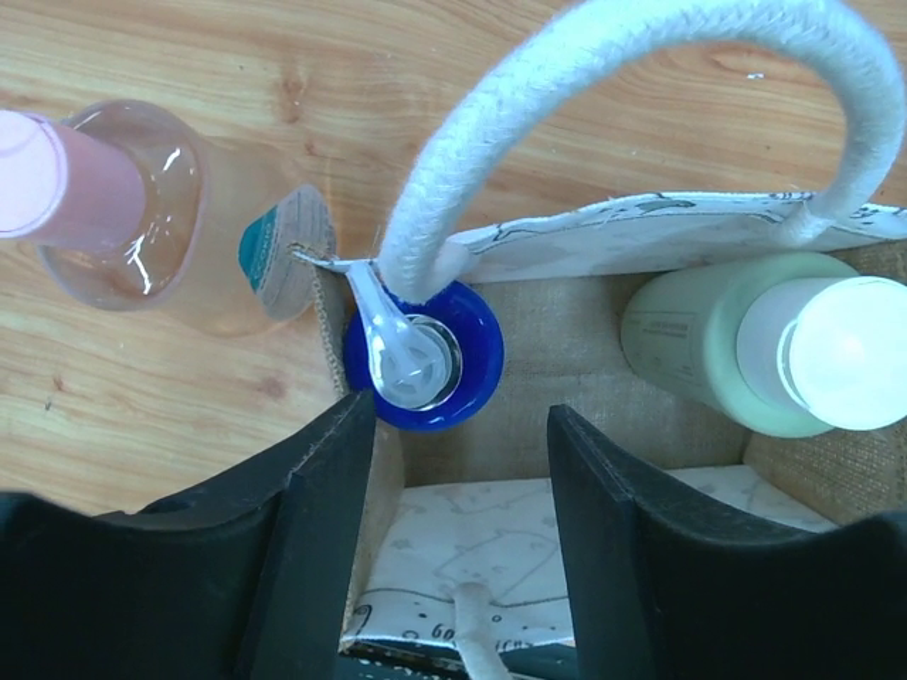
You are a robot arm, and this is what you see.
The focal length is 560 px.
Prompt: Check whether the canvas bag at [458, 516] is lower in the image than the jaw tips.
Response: yes

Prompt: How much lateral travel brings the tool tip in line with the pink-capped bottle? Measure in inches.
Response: left: 3.5

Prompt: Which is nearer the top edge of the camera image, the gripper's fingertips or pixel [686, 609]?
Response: the gripper's fingertips

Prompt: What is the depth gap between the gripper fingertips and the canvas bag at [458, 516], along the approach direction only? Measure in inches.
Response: 1.2

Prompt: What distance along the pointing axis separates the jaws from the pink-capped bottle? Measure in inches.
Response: 1.7

